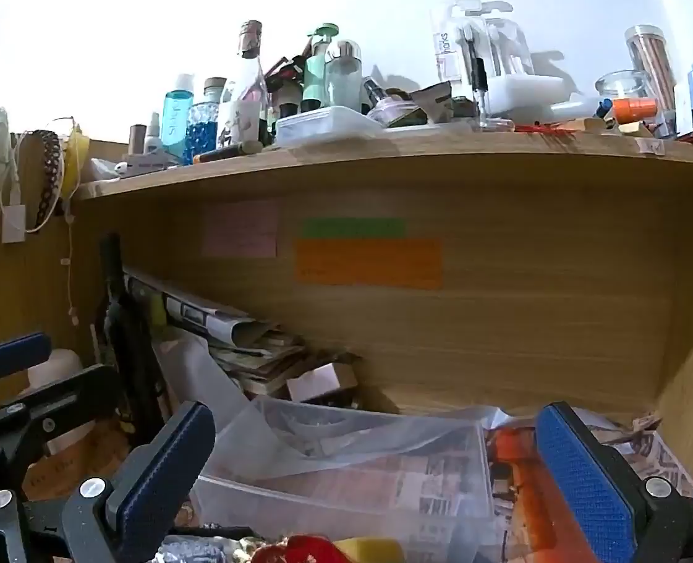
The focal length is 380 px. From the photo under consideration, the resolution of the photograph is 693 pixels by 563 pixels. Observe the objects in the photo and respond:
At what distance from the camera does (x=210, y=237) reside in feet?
1.96

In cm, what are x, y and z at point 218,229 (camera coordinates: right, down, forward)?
(-20.6, -8.4, 58.8)

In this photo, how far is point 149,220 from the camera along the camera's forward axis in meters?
0.58

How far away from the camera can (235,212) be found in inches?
22.49

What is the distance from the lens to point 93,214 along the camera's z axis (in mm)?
462

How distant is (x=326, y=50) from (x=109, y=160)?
34.9 cm

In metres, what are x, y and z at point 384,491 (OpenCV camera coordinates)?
(0.038, 0.221, 0.360)

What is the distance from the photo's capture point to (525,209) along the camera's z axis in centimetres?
41.9

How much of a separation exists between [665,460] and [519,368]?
237 millimetres

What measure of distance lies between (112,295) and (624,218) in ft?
2.05

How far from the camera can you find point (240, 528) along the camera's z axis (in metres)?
0.27

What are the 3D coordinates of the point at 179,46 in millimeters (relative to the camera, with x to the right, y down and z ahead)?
(-323, -444, 574)

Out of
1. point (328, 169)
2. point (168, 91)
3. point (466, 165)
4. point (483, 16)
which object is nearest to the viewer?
point (466, 165)

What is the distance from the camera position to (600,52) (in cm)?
35.0

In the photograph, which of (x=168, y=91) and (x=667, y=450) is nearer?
(x=667, y=450)

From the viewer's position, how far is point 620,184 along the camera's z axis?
32.8 centimetres

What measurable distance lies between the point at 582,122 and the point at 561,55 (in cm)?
27.6

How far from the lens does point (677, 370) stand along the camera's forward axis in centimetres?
31.8

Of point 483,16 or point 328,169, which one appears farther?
point 483,16

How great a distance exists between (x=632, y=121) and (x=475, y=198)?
0.23 m

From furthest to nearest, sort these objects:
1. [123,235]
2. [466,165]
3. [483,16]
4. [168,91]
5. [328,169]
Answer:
[123,235]
[168,91]
[483,16]
[328,169]
[466,165]

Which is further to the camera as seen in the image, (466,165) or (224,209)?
(224,209)

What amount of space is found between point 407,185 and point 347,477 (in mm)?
347
